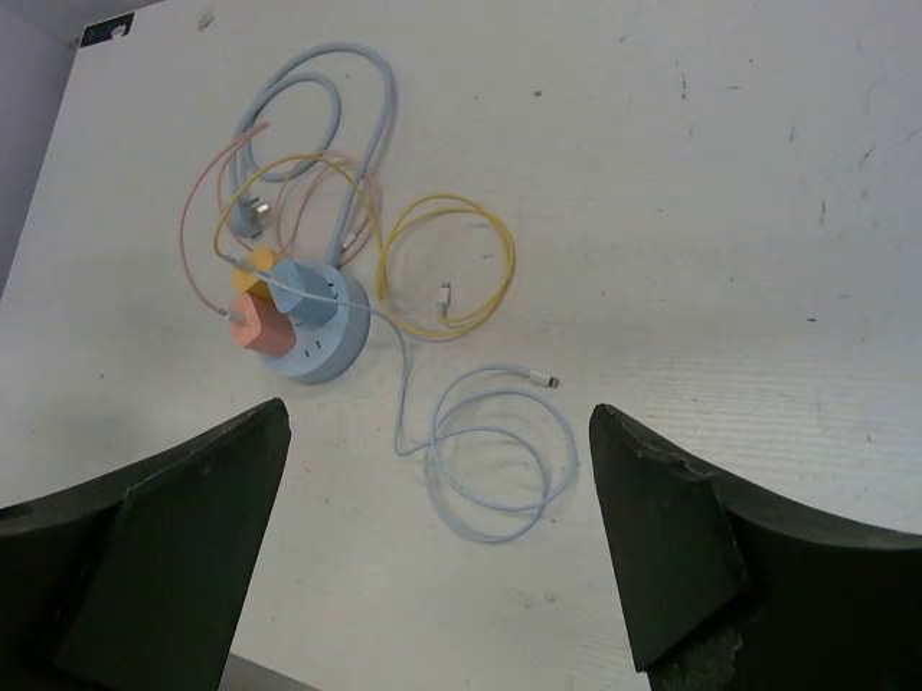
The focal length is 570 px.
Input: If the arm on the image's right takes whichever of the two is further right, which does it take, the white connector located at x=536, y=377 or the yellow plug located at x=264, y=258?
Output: The white connector.
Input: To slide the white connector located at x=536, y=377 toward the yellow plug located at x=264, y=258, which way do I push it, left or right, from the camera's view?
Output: Left.
